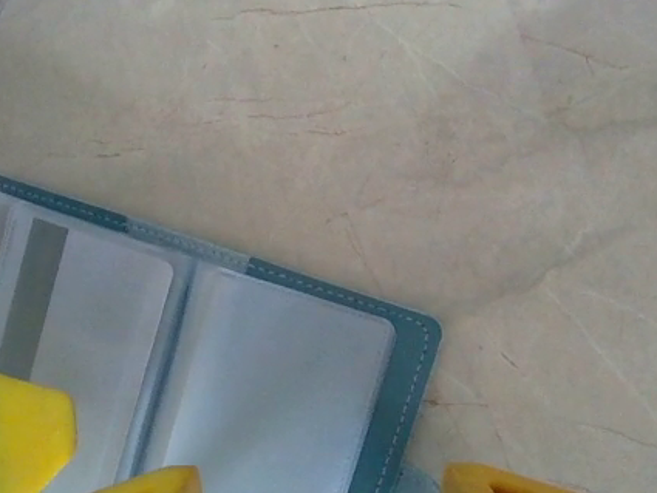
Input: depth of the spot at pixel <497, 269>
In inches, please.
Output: About 6.5 in from the camera.
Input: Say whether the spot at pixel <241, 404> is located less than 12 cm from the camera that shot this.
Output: Nope
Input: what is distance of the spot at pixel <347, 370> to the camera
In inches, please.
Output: That's 6.4 in.
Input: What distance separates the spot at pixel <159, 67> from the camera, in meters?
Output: 0.191 m from the camera.
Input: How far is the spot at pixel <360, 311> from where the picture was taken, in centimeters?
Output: Its depth is about 16.6 cm.
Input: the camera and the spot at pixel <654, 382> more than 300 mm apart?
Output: Nope
